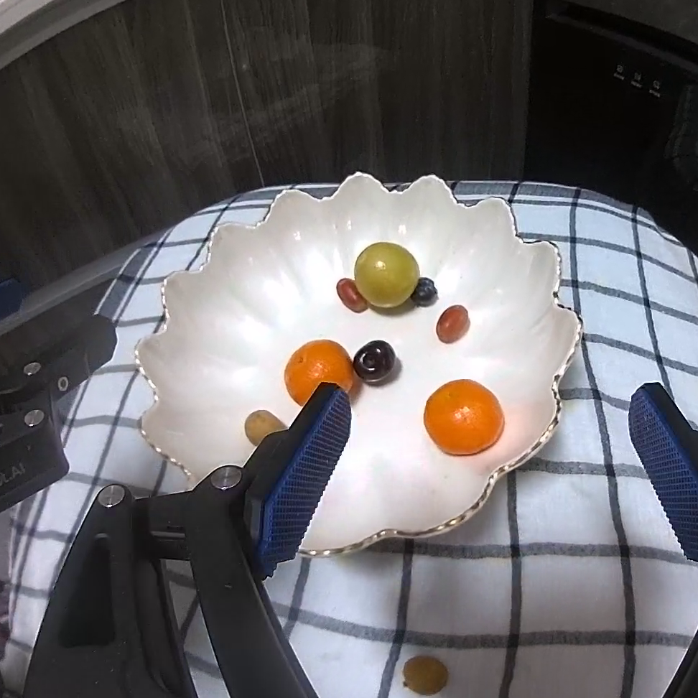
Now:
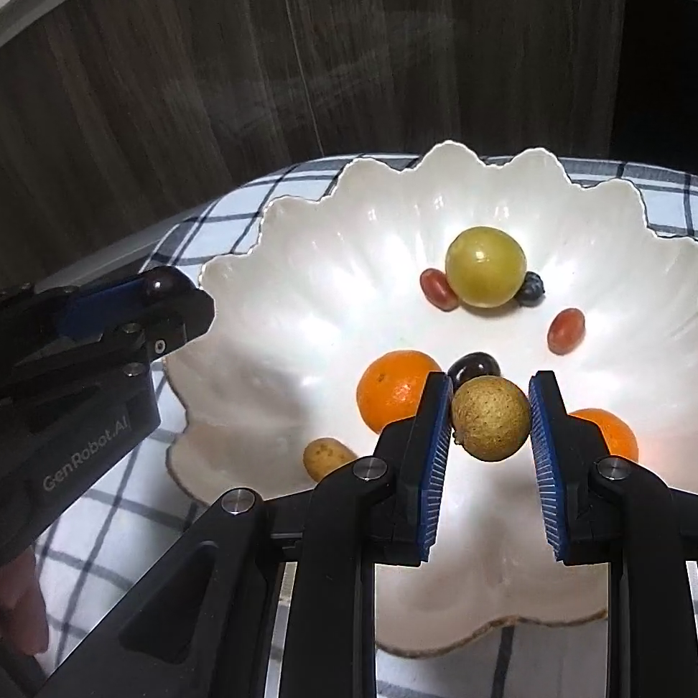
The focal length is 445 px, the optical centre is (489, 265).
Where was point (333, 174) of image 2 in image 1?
[268, 203]
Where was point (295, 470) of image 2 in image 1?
[238, 435]
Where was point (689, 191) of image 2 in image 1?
[576, 203]
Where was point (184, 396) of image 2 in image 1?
[153, 383]
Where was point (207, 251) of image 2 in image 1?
[164, 271]
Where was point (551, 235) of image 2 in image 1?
[442, 246]
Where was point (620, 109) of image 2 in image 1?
[532, 131]
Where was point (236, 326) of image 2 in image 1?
[189, 329]
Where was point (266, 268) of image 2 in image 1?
[213, 280]
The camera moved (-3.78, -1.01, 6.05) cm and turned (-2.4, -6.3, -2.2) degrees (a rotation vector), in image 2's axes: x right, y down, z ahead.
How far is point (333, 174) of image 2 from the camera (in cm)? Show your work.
Same point in image 1: (268, 203)
Lens distortion: too large to triangulate
Depth by eye ≈ 39.6 cm
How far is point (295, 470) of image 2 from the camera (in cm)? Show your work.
Same point in image 1: (238, 435)
Lens distortion: too large to triangulate
Depth by eye ≈ 19.4 cm
